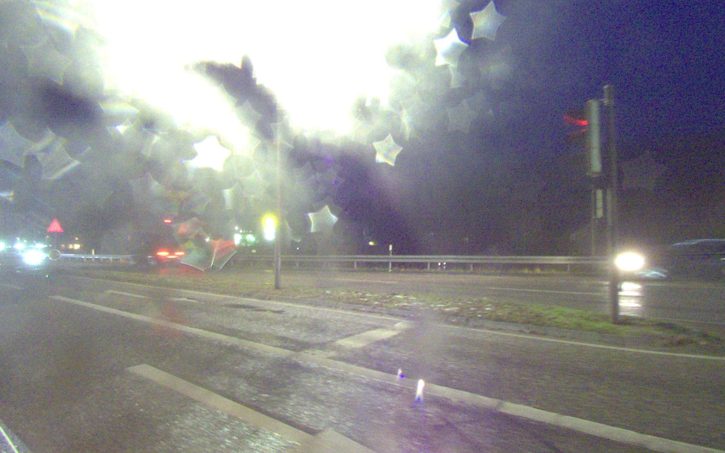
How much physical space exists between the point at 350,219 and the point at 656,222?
35713mm

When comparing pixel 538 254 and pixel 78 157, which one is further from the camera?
pixel 78 157

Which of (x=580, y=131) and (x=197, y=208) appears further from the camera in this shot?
(x=197, y=208)

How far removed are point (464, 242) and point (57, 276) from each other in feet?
66.6

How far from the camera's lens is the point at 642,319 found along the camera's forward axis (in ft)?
22.0

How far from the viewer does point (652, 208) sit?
22446mm

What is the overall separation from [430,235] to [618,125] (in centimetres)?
1926

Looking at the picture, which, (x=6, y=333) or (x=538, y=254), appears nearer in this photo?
(x=6, y=333)

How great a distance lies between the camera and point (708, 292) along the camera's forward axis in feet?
35.1

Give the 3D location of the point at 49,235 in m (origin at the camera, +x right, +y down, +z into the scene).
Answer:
(-18.36, 0.52, 24.59)

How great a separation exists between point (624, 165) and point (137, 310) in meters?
9.61

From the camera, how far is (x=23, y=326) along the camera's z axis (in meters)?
7.51

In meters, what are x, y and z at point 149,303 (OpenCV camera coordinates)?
(-5.16, 1.80, 10.16)

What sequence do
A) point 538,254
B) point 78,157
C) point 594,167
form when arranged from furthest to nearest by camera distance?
point 78,157 → point 538,254 → point 594,167

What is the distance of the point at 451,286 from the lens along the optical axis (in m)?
12.8

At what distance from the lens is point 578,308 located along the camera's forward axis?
7.78m

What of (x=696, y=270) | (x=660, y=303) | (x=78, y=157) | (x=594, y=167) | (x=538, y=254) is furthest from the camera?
(x=78, y=157)

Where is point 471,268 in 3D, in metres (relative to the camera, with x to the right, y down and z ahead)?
(5.36, 2.00, 21.18)

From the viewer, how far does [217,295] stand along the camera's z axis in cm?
1168

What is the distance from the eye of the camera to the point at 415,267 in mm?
22649

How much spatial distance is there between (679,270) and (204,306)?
14.8 meters

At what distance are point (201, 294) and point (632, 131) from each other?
35.1 feet

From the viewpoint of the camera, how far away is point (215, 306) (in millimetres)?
9723
